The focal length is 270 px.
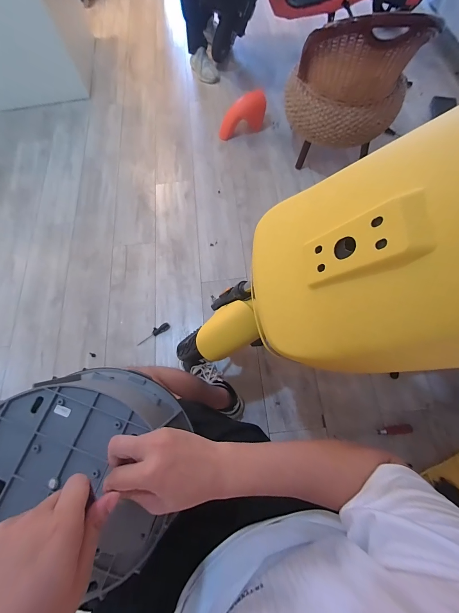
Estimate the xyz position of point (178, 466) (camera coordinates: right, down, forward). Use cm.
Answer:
(-5.4, 16.8, 28.3)

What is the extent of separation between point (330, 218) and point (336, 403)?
802 mm

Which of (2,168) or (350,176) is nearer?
(350,176)

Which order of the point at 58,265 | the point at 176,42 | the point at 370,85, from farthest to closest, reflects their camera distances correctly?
the point at 176,42
the point at 58,265
the point at 370,85

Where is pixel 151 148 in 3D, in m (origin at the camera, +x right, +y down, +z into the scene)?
(-0.416, -0.843, 1.435)

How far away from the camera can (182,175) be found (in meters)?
1.380

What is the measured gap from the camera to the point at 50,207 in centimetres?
131.6

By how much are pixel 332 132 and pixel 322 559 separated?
133.2 centimetres

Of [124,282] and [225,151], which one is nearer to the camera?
[124,282]

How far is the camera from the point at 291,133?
1.468 meters

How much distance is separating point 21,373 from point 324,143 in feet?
5.146

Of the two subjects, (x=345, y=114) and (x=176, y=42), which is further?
(x=176, y=42)

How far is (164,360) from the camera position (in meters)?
1.037

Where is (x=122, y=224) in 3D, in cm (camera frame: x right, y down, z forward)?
(-50.8, -39.0, 127.6)

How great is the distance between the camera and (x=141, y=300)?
1133 mm

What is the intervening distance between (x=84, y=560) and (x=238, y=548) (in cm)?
26.3

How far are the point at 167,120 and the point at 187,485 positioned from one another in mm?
1757

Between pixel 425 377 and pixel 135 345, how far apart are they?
111.1 centimetres

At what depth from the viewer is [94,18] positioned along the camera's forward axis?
191.8 cm

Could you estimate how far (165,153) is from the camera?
4.674ft

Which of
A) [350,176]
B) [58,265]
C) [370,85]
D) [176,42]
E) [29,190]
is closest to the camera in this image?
[350,176]

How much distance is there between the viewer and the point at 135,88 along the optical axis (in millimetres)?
1627

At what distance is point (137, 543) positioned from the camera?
300mm
